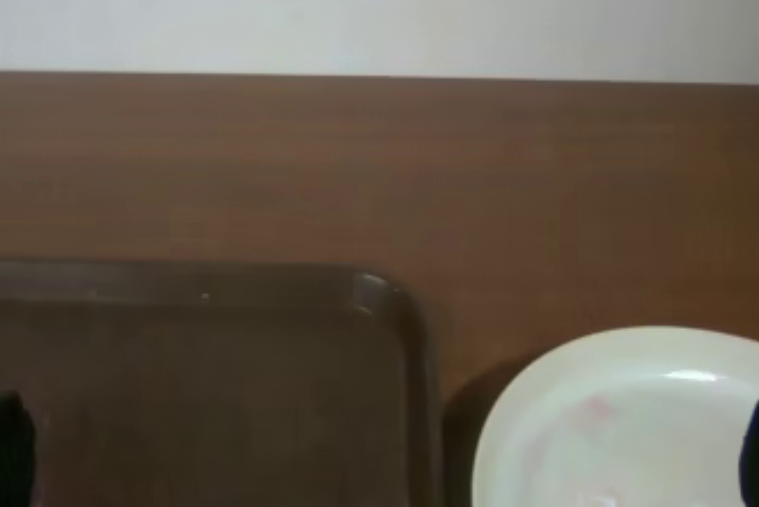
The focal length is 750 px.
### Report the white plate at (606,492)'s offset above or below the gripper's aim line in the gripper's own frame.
down: 6.3 in

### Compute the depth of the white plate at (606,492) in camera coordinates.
11.0 in

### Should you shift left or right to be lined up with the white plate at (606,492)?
right

